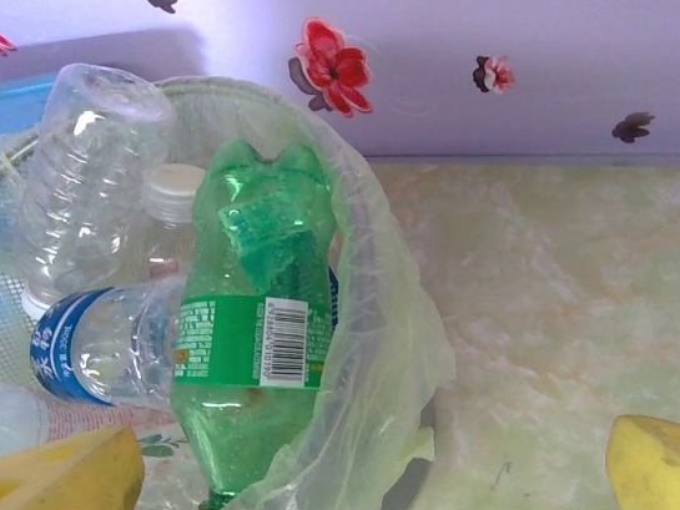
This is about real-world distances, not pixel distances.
pixel (634, 171) to pixel (116, 460) dist: 0.501 metres
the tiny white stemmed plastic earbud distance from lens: no tiny white stemmed plastic earbud in this image
camera range to the green bottle: 0.175 metres
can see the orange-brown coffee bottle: no
